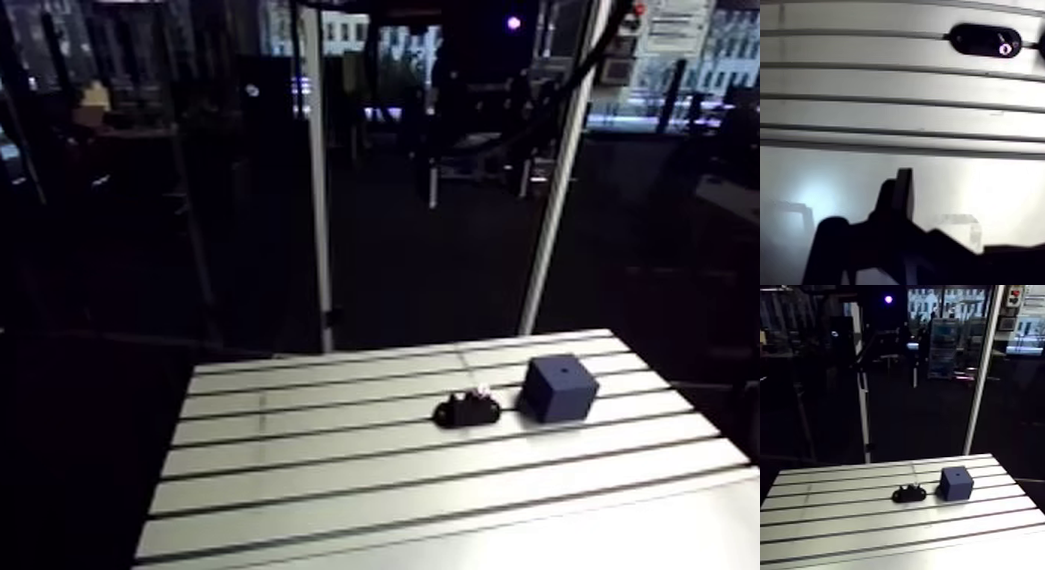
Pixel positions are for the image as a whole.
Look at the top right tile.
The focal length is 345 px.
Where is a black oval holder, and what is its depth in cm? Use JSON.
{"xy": [984, 39], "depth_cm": 46.8}
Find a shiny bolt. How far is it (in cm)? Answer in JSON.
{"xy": [1006, 48], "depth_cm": 44.0}
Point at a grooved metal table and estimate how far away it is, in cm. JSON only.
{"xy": [916, 98], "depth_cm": 51.1}
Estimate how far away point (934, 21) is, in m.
0.472
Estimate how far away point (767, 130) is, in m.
0.516
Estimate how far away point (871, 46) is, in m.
0.480
